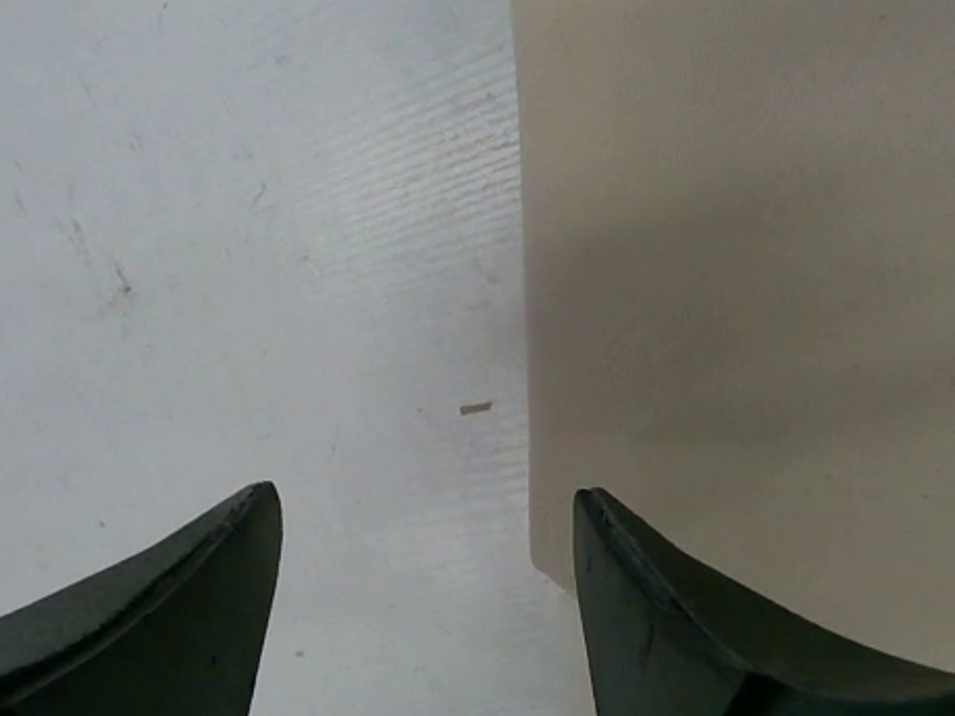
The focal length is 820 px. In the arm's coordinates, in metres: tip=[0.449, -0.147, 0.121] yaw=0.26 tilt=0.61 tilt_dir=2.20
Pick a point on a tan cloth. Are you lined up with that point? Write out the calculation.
Tan cloth: at (822, 125)
Going straight down, the gripper lands at: (527, 360)
Error right in the image: about 0.074 m
Error up in the image: about 0.067 m
Image right, in the arm's axes = (cos(yaw), sin(yaw)) = (cos(0.26), sin(0.26)) = (0.966, 0.257)
Image up, in the arm's axes = (-sin(yaw), cos(yaw)) = (-0.257, 0.966)
Move = error right * image right + error up * image up = 0.074 * (0.966, 0.257) + 0.067 * (-0.257, 0.966) = (0.054, 0.084) m
Goal = tip + move = (0.449, -0.147) + (0.054, 0.084) = (0.503, -0.063) m
Length of the move = sqrt(0.054^2 + 0.084^2) = 0.100 m
Lined up (within 0.02 m)? 0.100 >= 0.02, so no
